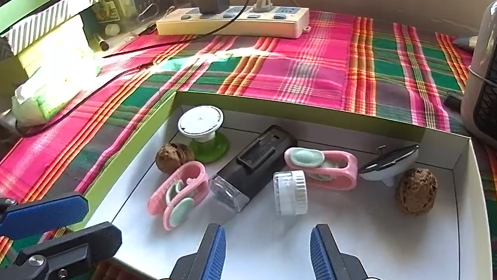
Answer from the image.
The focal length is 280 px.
A card covers exactly one half of the image, right or left. Which half must it be if the part of the plaid cloth @ [368, 67] is showing? Left
Compared with the power strip, does the white ribbed cap @ [291, 196] need the focus ring turned more toward infinity? No
Reading the photo row by row from the bottom, which of the power strip or the white ribbed cap @ [291, 196] would you reach first? The white ribbed cap
